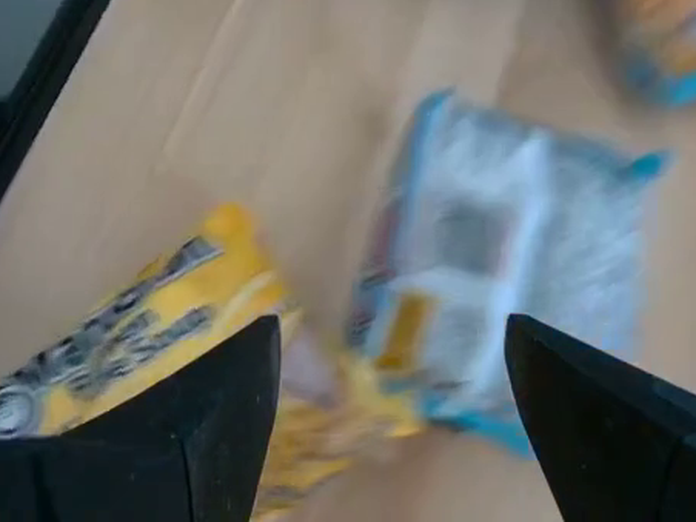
Query: If the blue packet @ x=502, y=261 were knocked straight sideways toward the closer of the photo's left and right edges, which edge would it head for, right or left?
Result: right
Query: From which side should air be blown at the yellow packet @ x=127, y=351 to move it toward the photo's middle, left or right?
Result: left
Query: If we keep only the pixel columns to the right of the yellow packet @ x=127, y=351's center, is the blue packet @ x=502, y=261's center kept?
Result: yes
